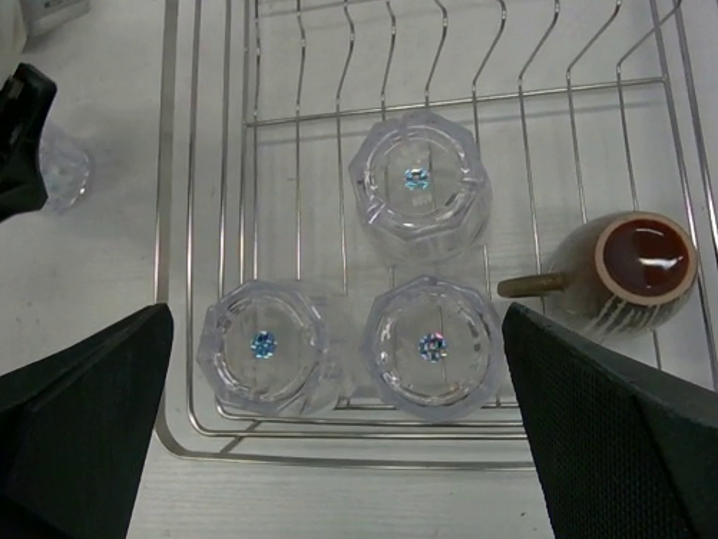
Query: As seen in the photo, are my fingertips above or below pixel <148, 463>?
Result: above
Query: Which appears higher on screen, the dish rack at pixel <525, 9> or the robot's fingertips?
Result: the dish rack at pixel <525, 9>
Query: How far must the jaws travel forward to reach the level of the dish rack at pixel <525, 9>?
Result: about 29.6 cm
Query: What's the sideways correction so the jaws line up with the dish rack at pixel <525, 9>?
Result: right by 13.4 cm
